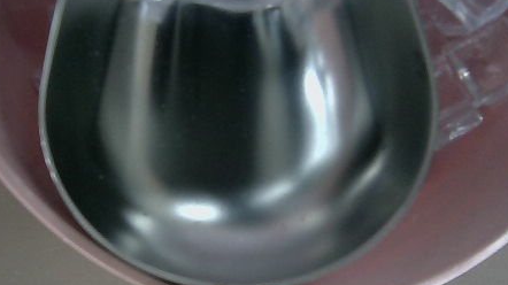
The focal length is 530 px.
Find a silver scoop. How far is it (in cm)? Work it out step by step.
Pixel: (236, 131)
Edge pixels: (79, 222), (393, 222)
Span in pixels = 393 - 79 = 314 px
Physical span ~ 7.9 cm
Distance = focal length * physical span / span in pixels = 530 * 7.9 / 314 = 13.3 cm
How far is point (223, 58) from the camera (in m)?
0.152
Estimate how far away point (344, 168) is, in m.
0.143
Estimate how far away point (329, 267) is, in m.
0.132
